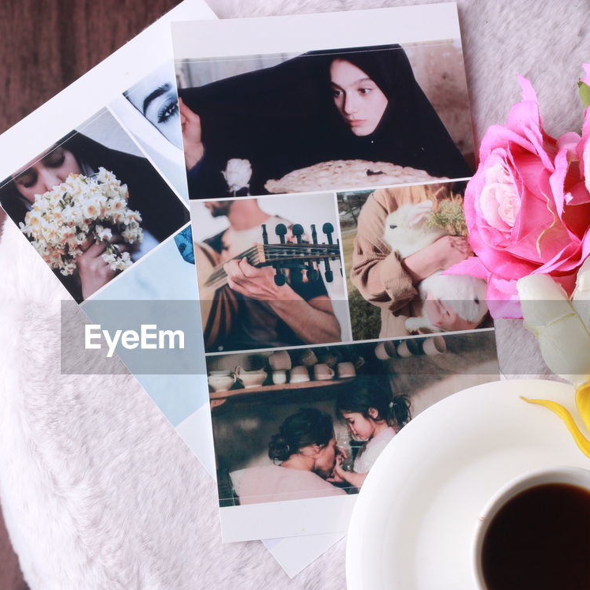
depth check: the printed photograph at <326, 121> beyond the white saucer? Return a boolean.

True

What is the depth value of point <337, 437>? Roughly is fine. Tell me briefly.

Estimated at 397 mm.

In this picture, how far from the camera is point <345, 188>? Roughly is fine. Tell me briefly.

That's 411 mm.

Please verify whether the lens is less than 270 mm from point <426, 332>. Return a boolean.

False

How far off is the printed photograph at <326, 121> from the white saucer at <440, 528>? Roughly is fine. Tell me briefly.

Best guess: 194 mm.

